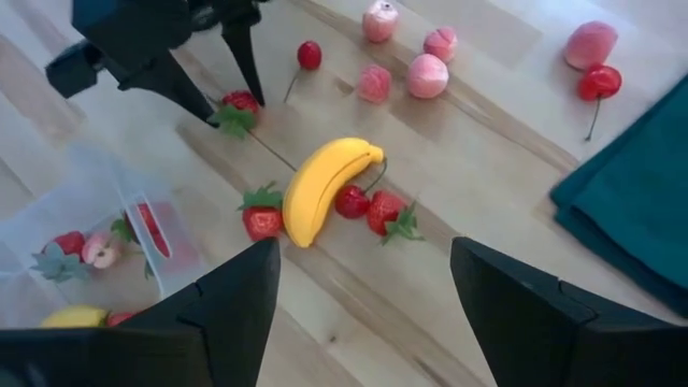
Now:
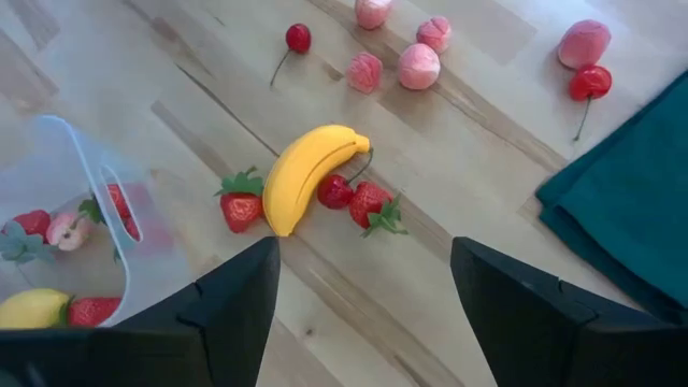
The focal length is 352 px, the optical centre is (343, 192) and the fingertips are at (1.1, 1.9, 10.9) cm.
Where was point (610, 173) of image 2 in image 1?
[623, 172]
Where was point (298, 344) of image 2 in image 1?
[321, 351]
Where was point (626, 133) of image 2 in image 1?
[638, 132]
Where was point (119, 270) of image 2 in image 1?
[153, 285]
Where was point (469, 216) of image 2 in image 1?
[486, 220]
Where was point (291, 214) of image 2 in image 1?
[310, 225]
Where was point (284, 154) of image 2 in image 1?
[301, 168]
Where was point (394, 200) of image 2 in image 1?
[409, 207]
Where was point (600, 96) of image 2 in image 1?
[610, 95]
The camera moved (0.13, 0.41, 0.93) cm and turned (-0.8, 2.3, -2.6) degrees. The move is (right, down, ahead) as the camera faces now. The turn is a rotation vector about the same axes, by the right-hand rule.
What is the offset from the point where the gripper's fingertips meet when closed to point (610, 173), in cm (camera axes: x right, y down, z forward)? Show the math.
In image 1: (623, 172)
Lens distortion: small
Corrected for the turn = (623, 172) rotated by (0.8, -2.3, 2.6) degrees = (602, 180)
Parallax in x = 602 - 610 = -8 px, too small to triangulate
Depth by eye ~ 24.5 cm
Right of the camera ~ 18.8 cm
Down from the camera ~ -1.3 cm
Offset = (right, down, depth) - fingertips = (18.8, -1.3, 24.5) - (1.1, 1.9, 10.9) = (17.7, -3.2, 13.6) cm
Between the fingers? no
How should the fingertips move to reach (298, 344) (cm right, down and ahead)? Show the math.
In image 1: (321, 351)
Lens distortion: small
Corrected for the turn = (321, 351) rotated by (0.8, -2.3, 2.6) degrees = (300, 344)
Parallax in x = 300 - 298 = 2 px, too small to triangulate
Depth by eye ~ 25.3 cm
Right of the camera = (x - centre x) * depth / focal length = (298 - 343) * 25.3 / 352 = -3.2 cm
Down from the camera = (y - centre y) * depth / focal length = (344 - 192) * 25.3 / 352 = 10.9 cm
Offset = (right, down, depth) - fingertips = (-3.2, 10.9, 25.3) - (1.1, 1.9, 10.9) = (-4.3, 9.0, 14.4) cm
Between the fingers? no
